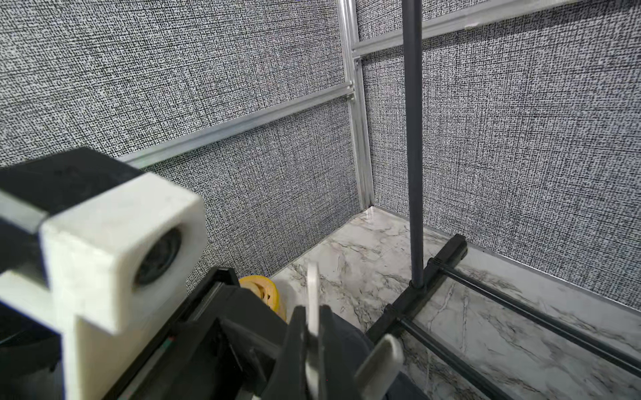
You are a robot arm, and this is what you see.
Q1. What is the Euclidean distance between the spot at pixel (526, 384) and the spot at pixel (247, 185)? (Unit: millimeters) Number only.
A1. 631

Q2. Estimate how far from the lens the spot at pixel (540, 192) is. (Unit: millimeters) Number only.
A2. 451

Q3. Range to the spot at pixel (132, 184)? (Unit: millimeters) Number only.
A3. 68

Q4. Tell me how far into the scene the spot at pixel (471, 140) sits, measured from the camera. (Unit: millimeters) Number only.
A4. 522

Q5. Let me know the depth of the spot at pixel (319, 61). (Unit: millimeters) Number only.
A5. 624

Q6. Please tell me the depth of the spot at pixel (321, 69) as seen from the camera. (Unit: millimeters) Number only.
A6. 634

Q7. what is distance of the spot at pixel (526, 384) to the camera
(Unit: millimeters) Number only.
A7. 341

